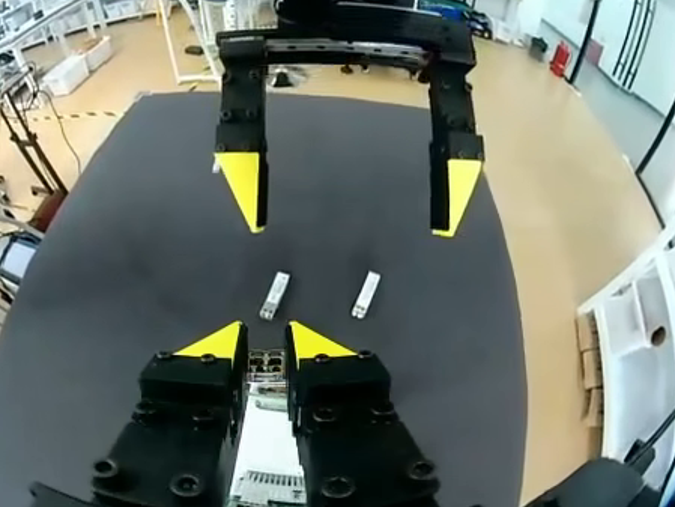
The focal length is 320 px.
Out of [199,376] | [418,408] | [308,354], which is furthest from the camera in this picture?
[418,408]

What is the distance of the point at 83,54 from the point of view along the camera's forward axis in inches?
67.38

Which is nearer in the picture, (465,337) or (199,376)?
(199,376)

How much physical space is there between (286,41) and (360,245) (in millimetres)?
283

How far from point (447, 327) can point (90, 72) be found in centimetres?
324.3

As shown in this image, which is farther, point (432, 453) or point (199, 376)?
point (432, 453)

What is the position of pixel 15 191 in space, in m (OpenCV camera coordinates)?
(-1.967, -0.308, 1.175)

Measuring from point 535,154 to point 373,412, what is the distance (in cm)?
232.6

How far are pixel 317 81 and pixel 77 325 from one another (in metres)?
2.140

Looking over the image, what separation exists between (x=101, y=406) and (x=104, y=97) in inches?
97.11

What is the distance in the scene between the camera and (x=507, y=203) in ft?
5.041

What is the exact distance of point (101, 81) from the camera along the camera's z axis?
181.1 cm

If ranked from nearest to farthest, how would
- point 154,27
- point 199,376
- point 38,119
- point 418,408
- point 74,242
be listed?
point 199,376
point 418,408
point 74,242
point 38,119
point 154,27

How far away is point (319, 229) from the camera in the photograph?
396 mm

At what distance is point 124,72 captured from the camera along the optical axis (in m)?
1.881

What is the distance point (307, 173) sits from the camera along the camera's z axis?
44.3 centimetres

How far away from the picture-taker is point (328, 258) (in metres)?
0.377

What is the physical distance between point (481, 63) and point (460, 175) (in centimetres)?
332.7

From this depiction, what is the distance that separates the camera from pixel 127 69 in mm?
1912

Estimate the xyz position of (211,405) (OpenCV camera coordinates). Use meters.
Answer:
(-0.035, 0.047, 0.083)

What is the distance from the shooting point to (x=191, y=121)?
0.481 meters

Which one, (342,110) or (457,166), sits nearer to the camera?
(457,166)

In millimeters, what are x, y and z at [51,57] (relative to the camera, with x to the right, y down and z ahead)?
(-3322, -2270, 2048)
